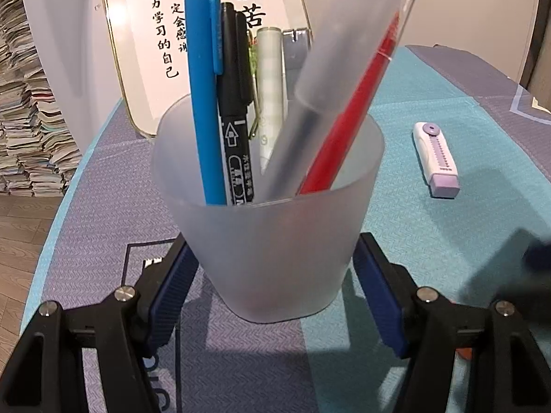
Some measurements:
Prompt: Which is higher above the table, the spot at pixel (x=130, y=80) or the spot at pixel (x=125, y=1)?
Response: the spot at pixel (x=125, y=1)

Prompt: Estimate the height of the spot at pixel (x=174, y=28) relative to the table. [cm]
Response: 8.6 centimetres

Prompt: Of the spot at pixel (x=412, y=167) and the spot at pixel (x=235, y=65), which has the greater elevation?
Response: the spot at pixel (x=235, y=65)

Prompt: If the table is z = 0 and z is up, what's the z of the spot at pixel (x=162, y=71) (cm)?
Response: 5.2 centimetres

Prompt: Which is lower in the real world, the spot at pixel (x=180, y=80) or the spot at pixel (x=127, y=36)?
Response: the spot at pixel (x=180, y=80)

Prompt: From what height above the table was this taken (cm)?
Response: 14.2 centimetres

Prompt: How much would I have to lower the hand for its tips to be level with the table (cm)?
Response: 2.9 centimetres

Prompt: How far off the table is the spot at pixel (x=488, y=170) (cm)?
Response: 0.0 centimetres

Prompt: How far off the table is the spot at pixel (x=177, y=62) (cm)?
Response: 5.6 centimetres

